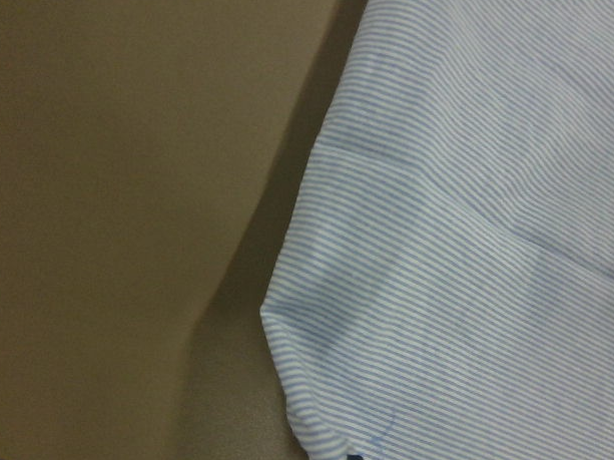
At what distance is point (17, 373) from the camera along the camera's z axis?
0.164 metres

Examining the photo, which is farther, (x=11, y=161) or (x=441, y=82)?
(x=441, y=82)

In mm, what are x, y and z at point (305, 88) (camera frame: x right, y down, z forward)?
(0, -58, 191)

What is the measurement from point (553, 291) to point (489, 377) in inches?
2.05

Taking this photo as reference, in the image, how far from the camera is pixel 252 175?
0.609 feet

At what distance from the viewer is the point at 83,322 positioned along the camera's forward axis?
0.170 metres

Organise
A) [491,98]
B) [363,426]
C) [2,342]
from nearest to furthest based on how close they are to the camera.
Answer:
[2,342] < [363,426] < [491,98]

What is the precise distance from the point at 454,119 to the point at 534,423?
5.60 inches

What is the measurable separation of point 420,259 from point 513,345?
66 mm

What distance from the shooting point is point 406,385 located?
0.624 ft

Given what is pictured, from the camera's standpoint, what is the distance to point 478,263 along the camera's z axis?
20.1cm

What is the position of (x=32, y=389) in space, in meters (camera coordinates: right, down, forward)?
(-0.098, 0.057, 0.165)

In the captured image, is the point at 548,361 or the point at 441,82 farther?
the point at 548,361

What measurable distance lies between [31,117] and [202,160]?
61mm

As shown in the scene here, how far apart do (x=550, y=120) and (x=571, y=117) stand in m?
0.014

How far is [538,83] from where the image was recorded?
0.722 feet

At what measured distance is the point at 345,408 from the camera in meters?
0.183

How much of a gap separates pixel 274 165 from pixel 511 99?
0.378 feet

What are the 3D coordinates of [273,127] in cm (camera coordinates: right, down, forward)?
(-1.3, -4.1, 18.8)

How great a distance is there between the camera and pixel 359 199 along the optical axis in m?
0.182

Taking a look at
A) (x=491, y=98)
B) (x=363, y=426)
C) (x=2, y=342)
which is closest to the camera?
(x=2, y=342)

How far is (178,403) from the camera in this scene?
0.179 meters

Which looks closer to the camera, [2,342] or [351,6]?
[2,342]
